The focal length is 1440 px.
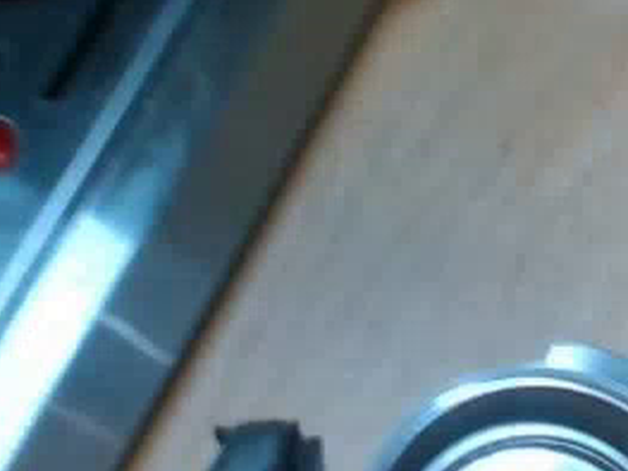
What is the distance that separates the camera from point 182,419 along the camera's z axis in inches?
12.11

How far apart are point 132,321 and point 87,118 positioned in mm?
38

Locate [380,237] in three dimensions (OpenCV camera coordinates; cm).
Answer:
(1.4, 0.1, 31.0)

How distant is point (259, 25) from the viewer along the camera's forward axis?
27.6 cm

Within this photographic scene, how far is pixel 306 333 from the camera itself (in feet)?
1.007

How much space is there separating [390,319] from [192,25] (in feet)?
0.248

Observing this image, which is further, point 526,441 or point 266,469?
point 526,441

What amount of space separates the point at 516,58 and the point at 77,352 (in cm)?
11.9

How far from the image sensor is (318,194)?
31.7 centimetres

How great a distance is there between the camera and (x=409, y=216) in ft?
1.018

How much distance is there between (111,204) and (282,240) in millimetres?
58

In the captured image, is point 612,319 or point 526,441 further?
point 612,319

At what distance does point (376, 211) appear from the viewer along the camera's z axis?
12.32 inches

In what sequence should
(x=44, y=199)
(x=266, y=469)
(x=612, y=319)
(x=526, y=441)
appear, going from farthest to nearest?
(x=612, y=319)
(x=44, y=199)
(x=526, y=441)
(x=266, y=469)

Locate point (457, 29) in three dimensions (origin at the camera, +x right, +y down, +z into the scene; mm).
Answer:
(32, -46, 323)

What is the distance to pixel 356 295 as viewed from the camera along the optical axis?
30.7 cm

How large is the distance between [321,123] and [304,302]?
1.64 inches

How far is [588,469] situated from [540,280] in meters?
0.069

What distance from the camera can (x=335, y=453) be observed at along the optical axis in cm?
29.7

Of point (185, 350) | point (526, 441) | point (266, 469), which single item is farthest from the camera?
point (185, 350)

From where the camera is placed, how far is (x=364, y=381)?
0.986 feet

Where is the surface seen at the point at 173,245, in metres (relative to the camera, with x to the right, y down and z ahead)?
(-0.026, 0.002, 0.273)

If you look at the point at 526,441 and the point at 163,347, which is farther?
the point at 163,347
